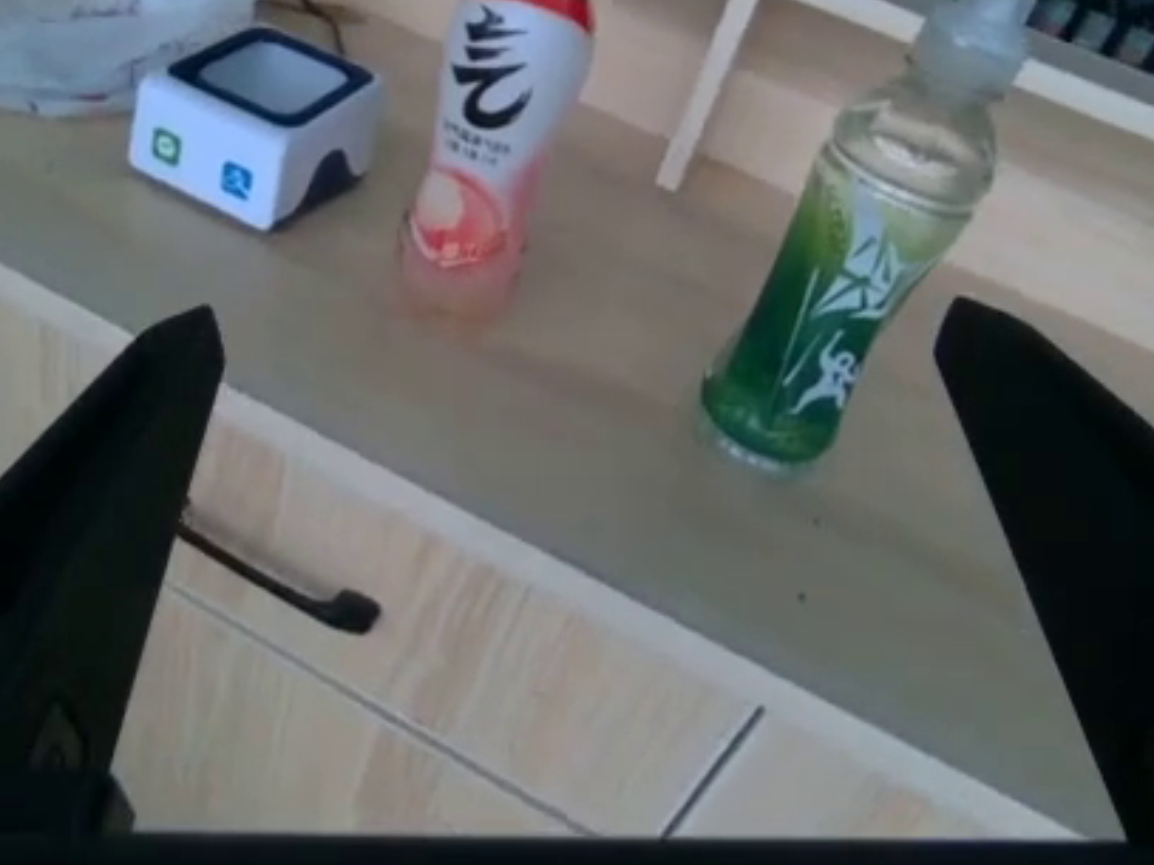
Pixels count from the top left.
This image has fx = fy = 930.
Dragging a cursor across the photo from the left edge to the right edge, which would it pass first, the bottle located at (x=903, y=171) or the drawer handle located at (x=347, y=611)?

the drawer handle

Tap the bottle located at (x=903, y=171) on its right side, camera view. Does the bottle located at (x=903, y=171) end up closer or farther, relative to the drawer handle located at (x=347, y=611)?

closer

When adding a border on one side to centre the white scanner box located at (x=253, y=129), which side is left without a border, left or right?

right

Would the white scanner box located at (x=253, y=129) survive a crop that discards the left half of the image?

no

